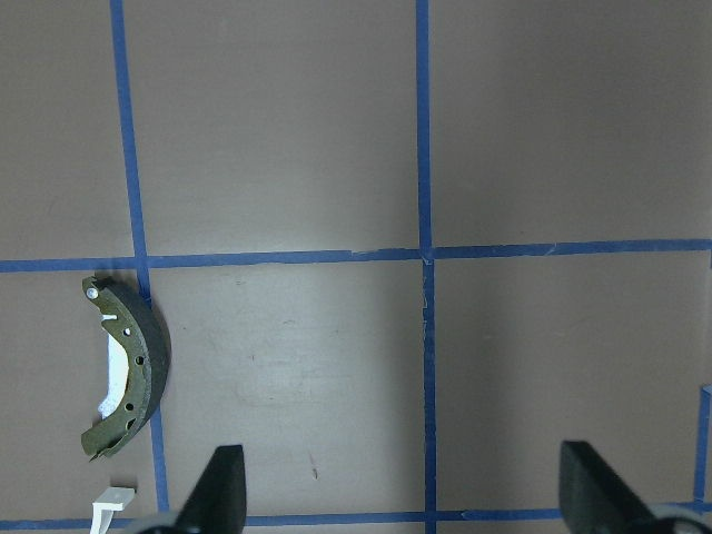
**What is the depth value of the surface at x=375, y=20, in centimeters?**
Its depth is about 40.5 cm.

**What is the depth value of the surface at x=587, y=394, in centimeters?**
Its depth is about 44.8 cm.

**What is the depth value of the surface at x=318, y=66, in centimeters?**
Its depth is about 41.0 cm.

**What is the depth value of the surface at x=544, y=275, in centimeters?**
Its depth is about 43.3 cm.

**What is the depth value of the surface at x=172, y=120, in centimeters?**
Its depth is about 41.8 cm.

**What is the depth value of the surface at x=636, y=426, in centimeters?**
Its depth is about 45.2 cm.

